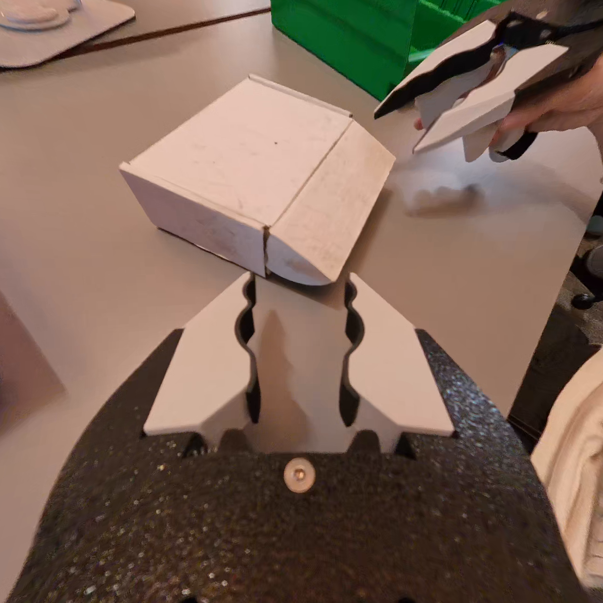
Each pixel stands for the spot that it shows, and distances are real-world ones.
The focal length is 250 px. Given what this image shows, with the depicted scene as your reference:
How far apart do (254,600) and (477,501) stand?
4.3 cm

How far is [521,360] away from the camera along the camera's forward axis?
0.19m

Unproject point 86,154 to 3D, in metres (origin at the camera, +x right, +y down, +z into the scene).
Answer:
(-0.202, -0.137, 0.237)

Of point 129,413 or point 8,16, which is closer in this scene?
point 129,413

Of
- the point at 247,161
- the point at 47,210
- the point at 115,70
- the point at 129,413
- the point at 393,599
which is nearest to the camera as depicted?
the point at 393,599

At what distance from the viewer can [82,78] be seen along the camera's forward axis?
0.29 meters

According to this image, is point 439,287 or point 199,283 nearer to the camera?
point 199,283

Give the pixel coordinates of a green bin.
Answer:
(342, 39)

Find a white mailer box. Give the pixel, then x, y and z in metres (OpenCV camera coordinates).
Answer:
(241, 163), at (-0.041, -0.095, 0.174)

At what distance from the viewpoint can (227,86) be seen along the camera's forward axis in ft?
1.05

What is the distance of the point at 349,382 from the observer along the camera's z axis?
0.241ft

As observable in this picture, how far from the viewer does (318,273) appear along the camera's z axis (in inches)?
6.30

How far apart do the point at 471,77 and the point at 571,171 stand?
0.21 m

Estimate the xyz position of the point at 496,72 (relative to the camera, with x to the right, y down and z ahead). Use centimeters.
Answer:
(16.8, -19.8, 21.8)

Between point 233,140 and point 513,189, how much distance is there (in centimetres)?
30.5

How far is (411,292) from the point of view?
20.5 centimetres

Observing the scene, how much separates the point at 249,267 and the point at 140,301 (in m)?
0.08

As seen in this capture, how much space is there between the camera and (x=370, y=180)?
0.20 m

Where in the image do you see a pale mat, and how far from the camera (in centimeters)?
(49, 32), 32.4 centimeters

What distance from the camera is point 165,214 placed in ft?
0.59
